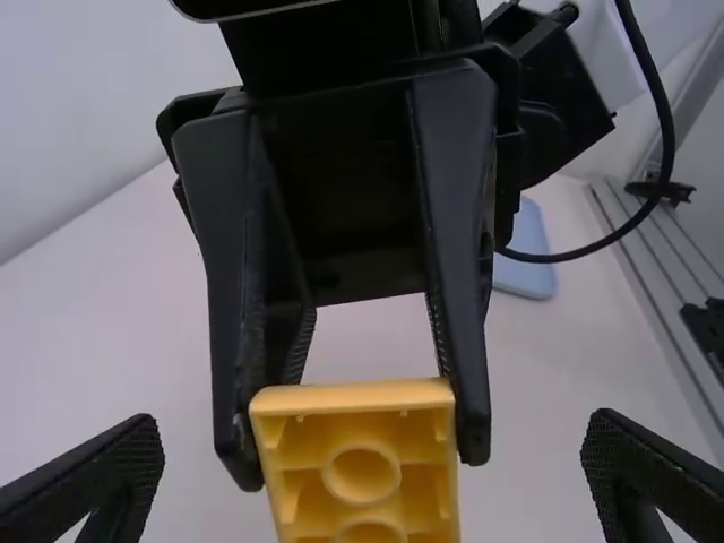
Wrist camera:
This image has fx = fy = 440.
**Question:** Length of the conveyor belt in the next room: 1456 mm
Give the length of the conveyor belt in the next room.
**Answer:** 1456 mm

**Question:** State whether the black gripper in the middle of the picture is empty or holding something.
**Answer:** Holding something

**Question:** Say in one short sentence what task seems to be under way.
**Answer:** A black robotic gripper is holding a yellow toy-like brick above a pale surface.

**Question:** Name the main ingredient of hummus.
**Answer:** Chickpeas

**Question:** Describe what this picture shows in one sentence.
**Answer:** A black robotic gripper grips a yellow plastic brick with its hollow side showing, over a pale surface with a black cable and a light blue object behind.

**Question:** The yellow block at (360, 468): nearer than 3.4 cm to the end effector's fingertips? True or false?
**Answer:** true

